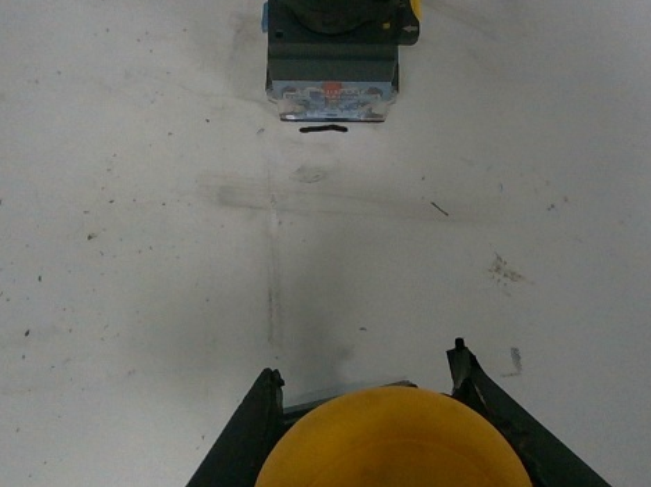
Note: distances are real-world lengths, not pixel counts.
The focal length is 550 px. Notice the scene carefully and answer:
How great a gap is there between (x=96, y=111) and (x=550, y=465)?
0.155 meters

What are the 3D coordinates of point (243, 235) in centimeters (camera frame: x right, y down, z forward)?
(-2.4, -0.2, 16.0)

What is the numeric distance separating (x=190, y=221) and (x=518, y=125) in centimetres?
10.1

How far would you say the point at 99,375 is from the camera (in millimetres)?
151

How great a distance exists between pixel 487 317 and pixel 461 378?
60 mm

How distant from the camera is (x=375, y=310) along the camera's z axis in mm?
155

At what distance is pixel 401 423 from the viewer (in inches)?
2.69

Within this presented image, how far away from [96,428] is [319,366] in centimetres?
6.4

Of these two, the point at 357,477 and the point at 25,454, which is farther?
the point at 25,454

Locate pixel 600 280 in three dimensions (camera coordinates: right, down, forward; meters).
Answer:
(0.076, 0.010, 0.156)

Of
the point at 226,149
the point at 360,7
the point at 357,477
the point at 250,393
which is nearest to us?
the point at 357,477

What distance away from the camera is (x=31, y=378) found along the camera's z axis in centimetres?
15.1

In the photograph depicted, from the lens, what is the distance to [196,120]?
168 mm

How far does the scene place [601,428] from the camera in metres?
0.148

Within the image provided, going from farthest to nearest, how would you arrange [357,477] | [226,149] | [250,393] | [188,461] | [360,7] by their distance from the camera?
[226,149] → [188,461] → [360,7] → [250,393] → [357,477]

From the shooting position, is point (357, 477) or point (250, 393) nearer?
point (357, 477)

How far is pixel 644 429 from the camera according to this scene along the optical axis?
14.7 centimetres

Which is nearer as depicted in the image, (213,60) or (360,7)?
(360,7)

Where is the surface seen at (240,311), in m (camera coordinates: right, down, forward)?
(-0.024, 0.019, 0.155)

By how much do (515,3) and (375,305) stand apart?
0.346 feet

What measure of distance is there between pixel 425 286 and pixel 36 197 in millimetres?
118

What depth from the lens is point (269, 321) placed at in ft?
0.505

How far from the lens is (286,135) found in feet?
0.547
